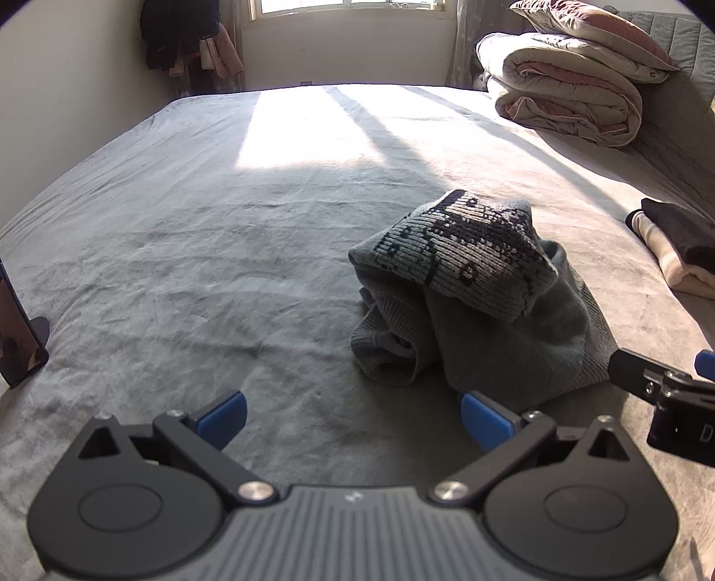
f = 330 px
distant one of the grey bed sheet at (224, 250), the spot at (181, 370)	the grey bed sheet at (224, 250)
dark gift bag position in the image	no dark gift bag visible
